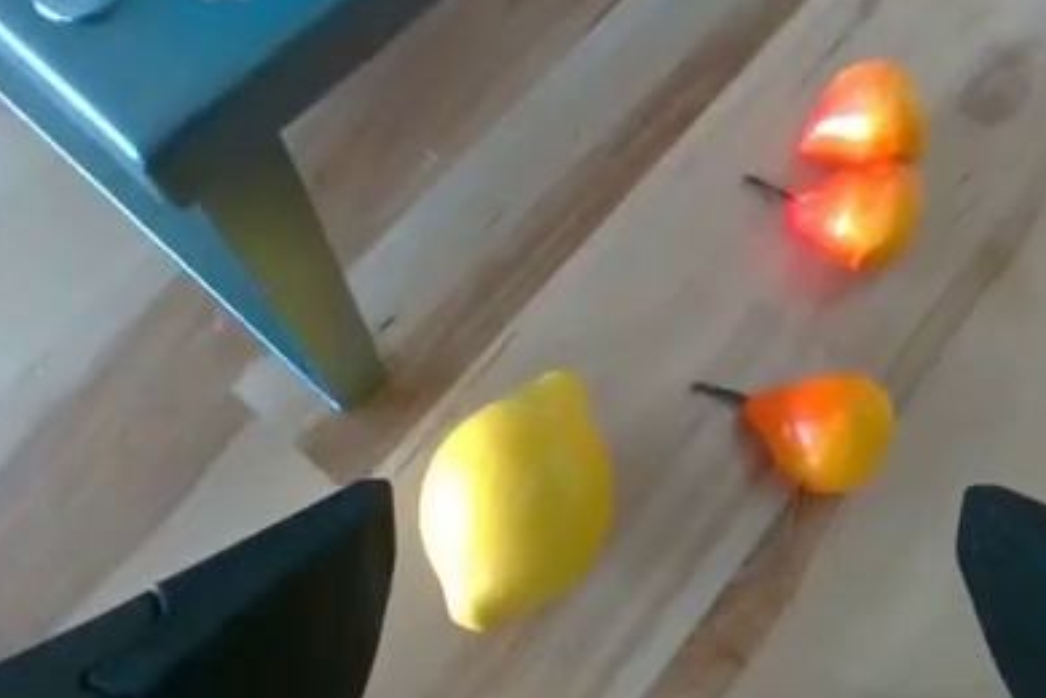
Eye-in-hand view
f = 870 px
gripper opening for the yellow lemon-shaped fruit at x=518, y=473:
4.5 centimetres.
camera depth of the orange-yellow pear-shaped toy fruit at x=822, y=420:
21.0 centimetres.
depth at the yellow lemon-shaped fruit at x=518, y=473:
18.8 centimetres.
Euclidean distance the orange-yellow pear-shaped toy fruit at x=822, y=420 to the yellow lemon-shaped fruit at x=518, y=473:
7.6 centimetres.
